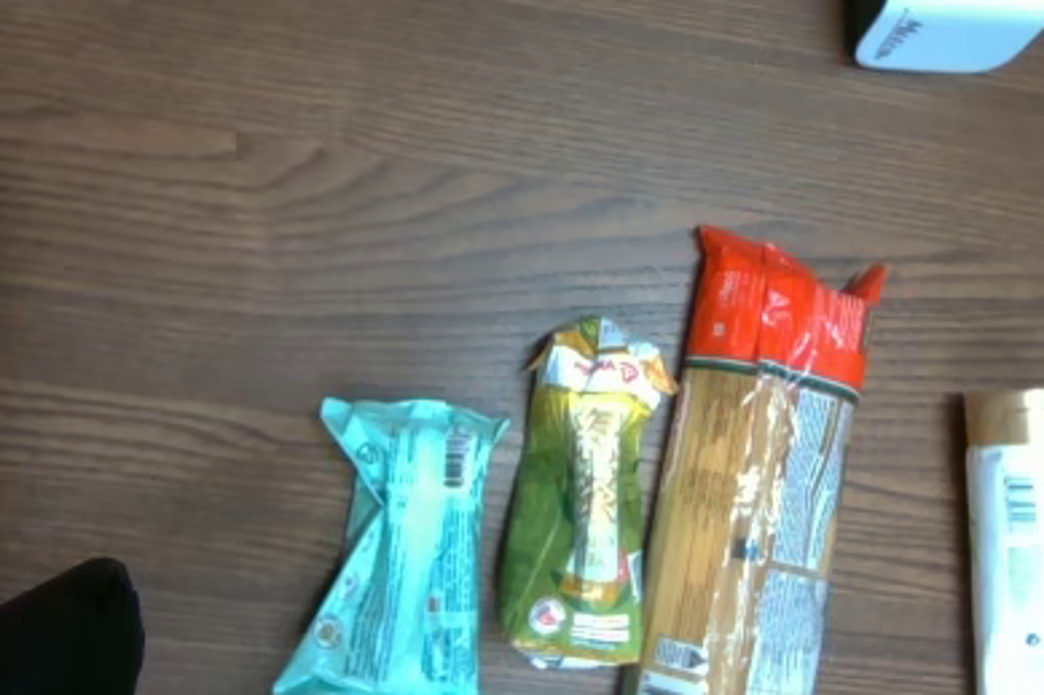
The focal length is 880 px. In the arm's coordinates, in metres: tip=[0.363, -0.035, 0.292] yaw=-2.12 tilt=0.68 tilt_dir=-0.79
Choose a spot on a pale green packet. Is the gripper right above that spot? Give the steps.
Pale green packet: pixel (385, 658)
Spot straight below the gripper: (456, 518)
Gap right in the picture ≈ -0.026 m
Gap up in the picture ≈ -0.053 m
Picture right, in the arm's axes = (cos(yaw), sin(yaw)) = (cos(-2.12), sin(-2.12)) = (-0.522, -0.853)
Picture up, in the arm's axes = (-sin(yaw), cos(yaw)) = (0.853, -0.522)
Move = gap right × picture right + gap up × picture up = -0.026 × (-0.522, -0.853) + (-0.053) × (0.853, -0.522) = (-0.032, 0.050) m
New position = tip + move = (0.363, -0.035) + (-0.032, 0.050) = (0.331, 0.015) m
Length of the move = √((-0.032)² + 0.050²) = 0.059 m
Lined up (within 0.02 m)? 0.059 ≥ 0.02, so no
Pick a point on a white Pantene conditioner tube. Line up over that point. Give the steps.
White Pantene conditioner tube: pixel (1029, 492)
Spot straight below the gripper: (456, 518)
Gap right in the picture ≈ 0.252 m
Gap up in the picture ≈ 0.011 m
Picture right, in the arm's axes = (cos(yaw), sin(yaw)) = (cos(-2.12), sin(-2.12)) = (-0.522, -0.853)
Picture up, in the arm's axes = (-sin(yaw), cos(yaw)) = (0.853, -0.522)
Move = gap right × picture right + gap up × picture up = 0.252 × (-0.522, -0.853) + 0.011 × (0.853, -0.522) = (-0.122, -0.221) m
New position = tip + move = (0.363, -0.035) + (-0.122, -0.221) = (0.241, -0.256) m
Length of the move = √((-0.122)² + (-0.221)²) = 0.252 m
Lined up to begin with (within 0.02 m)? 0.252 ≥ 0.02, so no
